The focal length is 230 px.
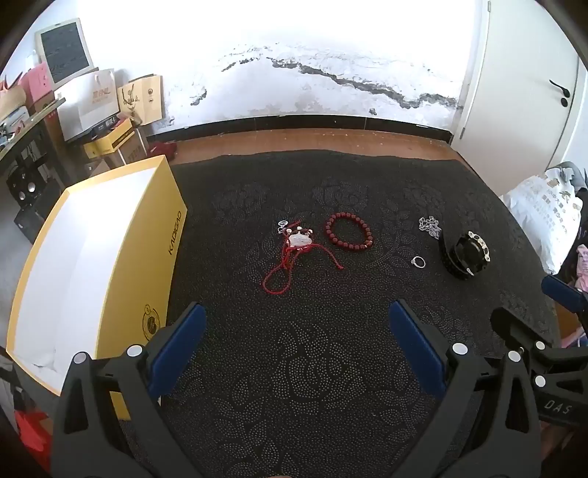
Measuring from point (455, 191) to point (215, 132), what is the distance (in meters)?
1.542

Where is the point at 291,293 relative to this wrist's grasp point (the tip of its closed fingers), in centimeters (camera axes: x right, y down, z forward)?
(-0.3, 2.8, 11.9)

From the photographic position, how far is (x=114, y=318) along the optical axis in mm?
130

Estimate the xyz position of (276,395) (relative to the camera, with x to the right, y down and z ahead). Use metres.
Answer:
(-0.018, 0.152, 0.179)

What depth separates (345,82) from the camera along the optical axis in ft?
3.952

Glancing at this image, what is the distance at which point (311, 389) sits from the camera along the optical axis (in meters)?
0.183

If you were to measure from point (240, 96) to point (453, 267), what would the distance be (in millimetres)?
1514

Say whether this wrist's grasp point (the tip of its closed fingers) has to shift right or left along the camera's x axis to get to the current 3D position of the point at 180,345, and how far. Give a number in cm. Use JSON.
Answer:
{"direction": "left", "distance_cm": 4.9}

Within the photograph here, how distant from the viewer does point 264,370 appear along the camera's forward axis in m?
0.195

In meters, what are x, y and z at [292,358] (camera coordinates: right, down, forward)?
(-0.002, 0.121, 0.204)

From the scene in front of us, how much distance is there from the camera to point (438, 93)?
117.5cm

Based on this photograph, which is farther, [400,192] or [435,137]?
[435,137]

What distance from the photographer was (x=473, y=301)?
0.229m

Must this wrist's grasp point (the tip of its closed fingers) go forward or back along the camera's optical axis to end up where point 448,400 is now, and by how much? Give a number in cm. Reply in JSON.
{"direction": "back", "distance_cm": 9.0}

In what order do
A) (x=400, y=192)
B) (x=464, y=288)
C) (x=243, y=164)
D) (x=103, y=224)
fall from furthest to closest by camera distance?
(x=243, y=164) > (x=400, y=192) > (x=103, y=224) > (x=464, y=288)

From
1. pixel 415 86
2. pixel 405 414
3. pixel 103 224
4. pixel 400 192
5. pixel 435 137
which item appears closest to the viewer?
pixel 405 414

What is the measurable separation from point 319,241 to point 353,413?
0.212m

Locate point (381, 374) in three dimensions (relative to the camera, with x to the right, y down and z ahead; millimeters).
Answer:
(89, 139, 188)

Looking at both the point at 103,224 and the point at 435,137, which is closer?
the point at 103,224

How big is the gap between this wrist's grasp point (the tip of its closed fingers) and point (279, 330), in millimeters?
111

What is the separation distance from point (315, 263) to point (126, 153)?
1.396 meters

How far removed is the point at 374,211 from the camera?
33.0 centimetres

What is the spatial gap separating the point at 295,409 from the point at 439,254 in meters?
0.275

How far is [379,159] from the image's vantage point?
0.426 metres

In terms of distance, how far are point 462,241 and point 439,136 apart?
5.769ft

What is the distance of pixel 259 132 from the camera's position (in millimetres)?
1435
